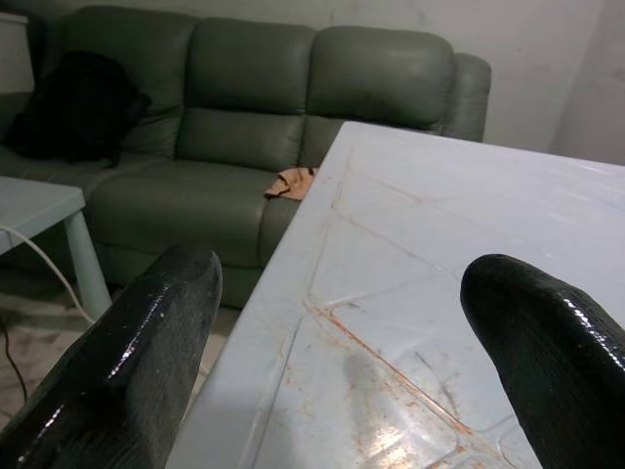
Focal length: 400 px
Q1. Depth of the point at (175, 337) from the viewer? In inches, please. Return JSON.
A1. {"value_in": 2.8}

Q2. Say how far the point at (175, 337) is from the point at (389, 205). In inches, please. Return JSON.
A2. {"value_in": 14.6}

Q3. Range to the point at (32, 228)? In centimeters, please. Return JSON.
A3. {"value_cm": 85.0}

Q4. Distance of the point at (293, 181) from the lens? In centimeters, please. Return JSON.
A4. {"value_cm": 117.8}

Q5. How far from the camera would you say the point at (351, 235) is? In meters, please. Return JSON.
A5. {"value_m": 0.350}

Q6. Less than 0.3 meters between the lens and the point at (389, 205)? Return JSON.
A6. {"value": false}

